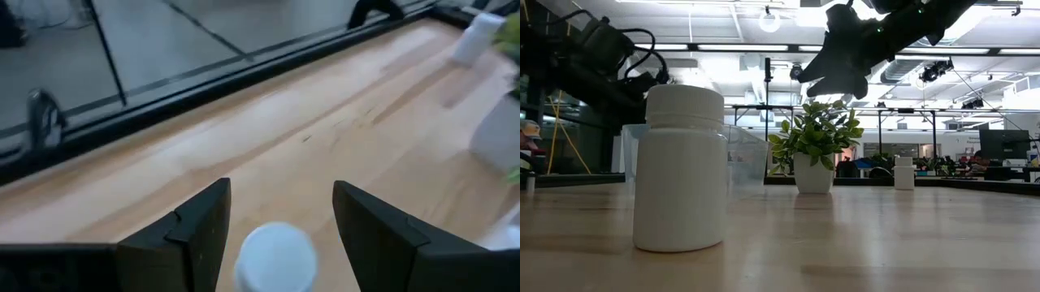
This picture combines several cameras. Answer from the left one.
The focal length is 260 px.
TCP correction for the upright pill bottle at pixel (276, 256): 0.003 m left, then 0.035 m down.
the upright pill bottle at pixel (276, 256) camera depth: 0.124 m.
